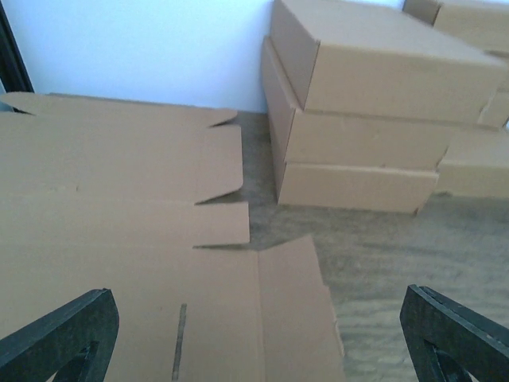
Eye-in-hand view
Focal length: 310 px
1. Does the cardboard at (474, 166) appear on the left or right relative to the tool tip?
right
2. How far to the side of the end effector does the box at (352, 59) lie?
right 0.080 metres
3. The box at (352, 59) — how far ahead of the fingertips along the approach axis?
0.216 metres
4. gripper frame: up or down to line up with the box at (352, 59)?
up
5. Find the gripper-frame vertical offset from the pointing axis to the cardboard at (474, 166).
down 0.067 metres
